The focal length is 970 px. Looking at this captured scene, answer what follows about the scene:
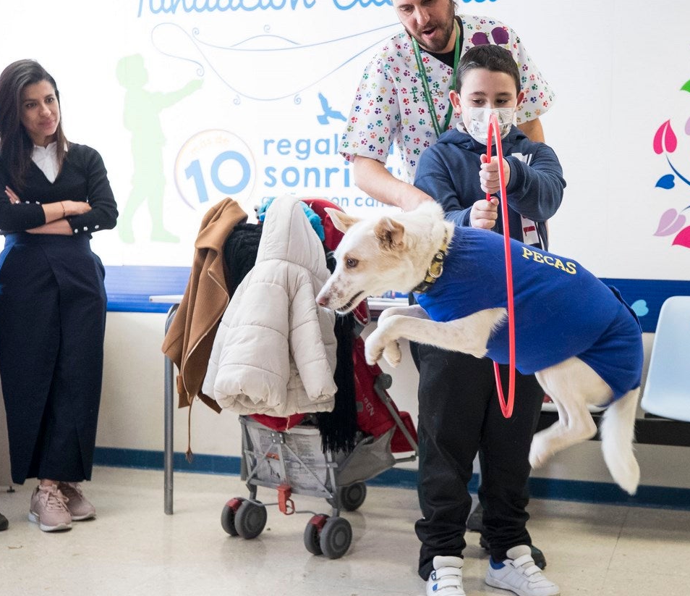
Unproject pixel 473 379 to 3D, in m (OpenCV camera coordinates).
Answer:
(0.36, 0.23, 2.80)

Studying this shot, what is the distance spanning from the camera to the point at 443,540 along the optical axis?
2.95 m

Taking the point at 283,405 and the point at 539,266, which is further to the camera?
the point at 283,405

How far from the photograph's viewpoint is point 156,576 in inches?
121

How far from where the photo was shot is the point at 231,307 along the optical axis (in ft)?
10.8

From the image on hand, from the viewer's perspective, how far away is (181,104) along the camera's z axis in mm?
4579

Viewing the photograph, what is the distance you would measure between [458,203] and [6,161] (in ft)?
6.64

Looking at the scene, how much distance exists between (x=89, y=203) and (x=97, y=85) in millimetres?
1078

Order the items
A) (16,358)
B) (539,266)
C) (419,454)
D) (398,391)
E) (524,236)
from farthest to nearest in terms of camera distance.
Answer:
(398,391) > (16,358) > (419,454) > (524,236) > (539,266)

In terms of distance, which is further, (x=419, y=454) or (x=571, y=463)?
(x=571, y=463)

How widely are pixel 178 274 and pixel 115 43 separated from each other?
1.17m

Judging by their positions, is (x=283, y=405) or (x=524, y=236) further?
(x=283, y=405)

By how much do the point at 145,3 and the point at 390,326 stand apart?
11.6 ft

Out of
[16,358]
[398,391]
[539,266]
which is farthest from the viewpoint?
[398,391]

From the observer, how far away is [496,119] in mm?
1526

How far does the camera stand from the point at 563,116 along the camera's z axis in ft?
13.7

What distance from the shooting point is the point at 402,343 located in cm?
438

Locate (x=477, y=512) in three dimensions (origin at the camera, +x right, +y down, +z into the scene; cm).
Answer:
(51, 82, 376)

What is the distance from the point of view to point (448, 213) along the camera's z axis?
221 centimetres

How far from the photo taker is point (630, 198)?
13.6 ft

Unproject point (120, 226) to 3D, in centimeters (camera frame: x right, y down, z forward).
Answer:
(-109, -35, 465)

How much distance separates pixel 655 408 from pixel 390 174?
1.90 meters

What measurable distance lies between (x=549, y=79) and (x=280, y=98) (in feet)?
3.94
